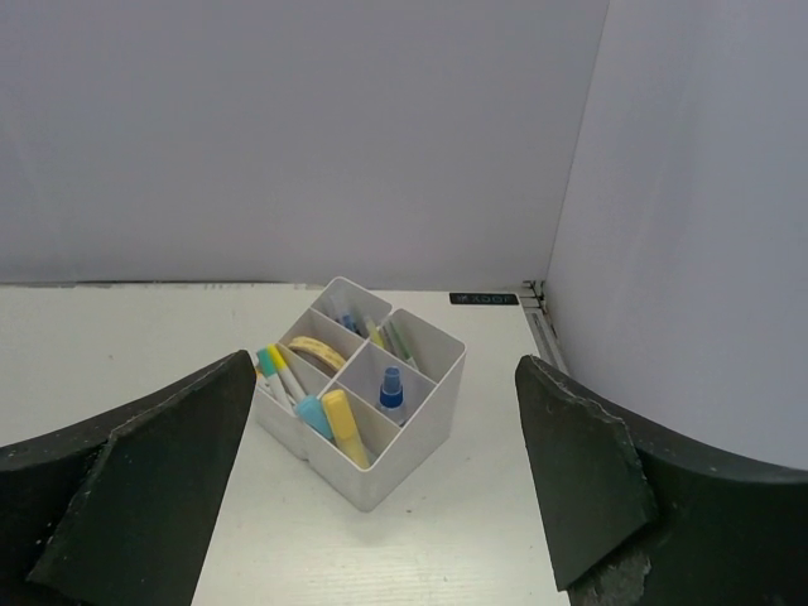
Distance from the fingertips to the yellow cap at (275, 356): forty-two centimetres.
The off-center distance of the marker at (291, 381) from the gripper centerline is twelve centimetres to the left.
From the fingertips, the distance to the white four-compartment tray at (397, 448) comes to thirty-four centimetres.
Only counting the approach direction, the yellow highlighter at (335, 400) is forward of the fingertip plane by fifteen centimetres.
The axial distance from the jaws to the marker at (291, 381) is twenty centimetres.
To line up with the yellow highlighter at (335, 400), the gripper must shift left.
